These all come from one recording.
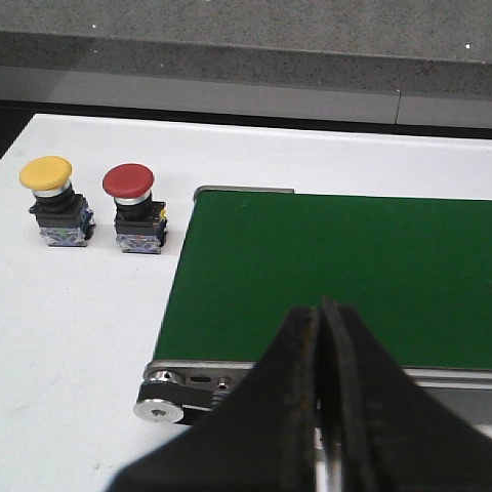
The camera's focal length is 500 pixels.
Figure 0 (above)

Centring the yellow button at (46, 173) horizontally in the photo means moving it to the right.
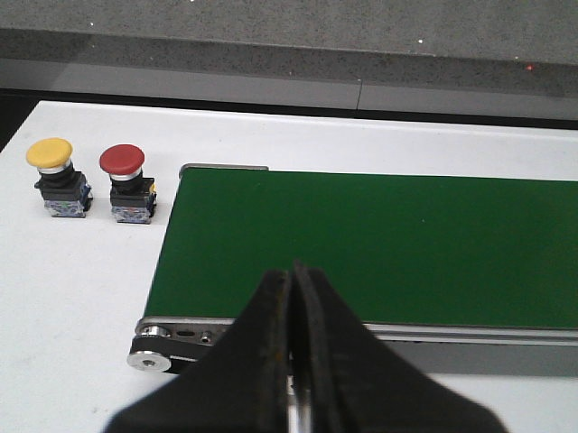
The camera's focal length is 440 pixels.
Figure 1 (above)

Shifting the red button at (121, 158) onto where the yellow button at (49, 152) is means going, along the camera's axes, 64 mm left, 5 mm up and 0 mm back.
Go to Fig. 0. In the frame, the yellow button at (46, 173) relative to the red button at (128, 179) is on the left.
